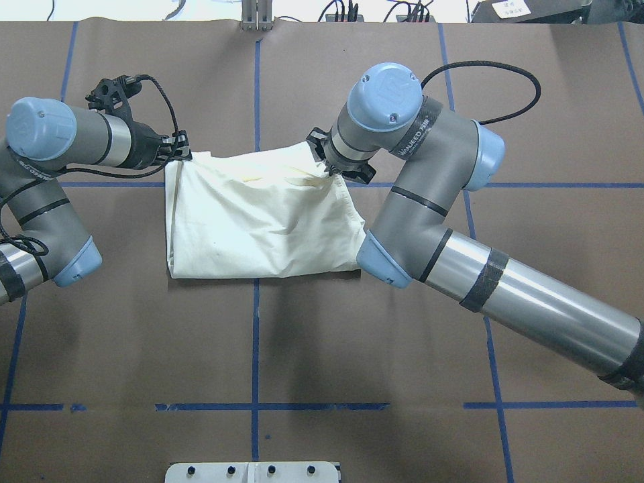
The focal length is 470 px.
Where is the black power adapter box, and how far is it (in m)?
(485, 11), 1.122 m
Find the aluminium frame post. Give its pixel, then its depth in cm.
(256, 15), 99.2 cm
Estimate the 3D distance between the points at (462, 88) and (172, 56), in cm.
61.6
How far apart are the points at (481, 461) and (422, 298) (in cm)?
26.7
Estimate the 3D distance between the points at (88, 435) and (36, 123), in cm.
47.9
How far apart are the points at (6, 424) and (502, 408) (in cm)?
79.3
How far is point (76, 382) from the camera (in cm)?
76.5
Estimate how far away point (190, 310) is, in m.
0.81
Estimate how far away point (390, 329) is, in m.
0.80
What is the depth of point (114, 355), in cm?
78.7
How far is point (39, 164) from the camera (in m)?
0.61
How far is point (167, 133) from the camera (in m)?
0.94
